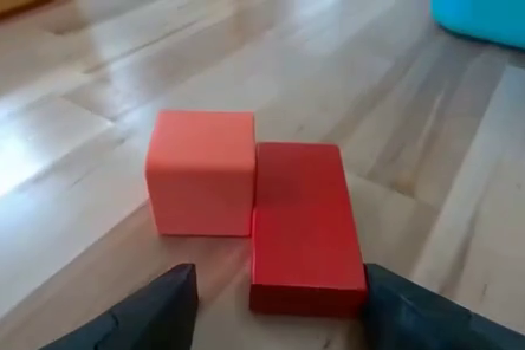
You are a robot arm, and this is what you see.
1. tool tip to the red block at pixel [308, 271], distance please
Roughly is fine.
16mm.
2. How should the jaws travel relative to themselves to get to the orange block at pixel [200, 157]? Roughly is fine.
Left by 22mm, up by 35mm, forward by 3mm.
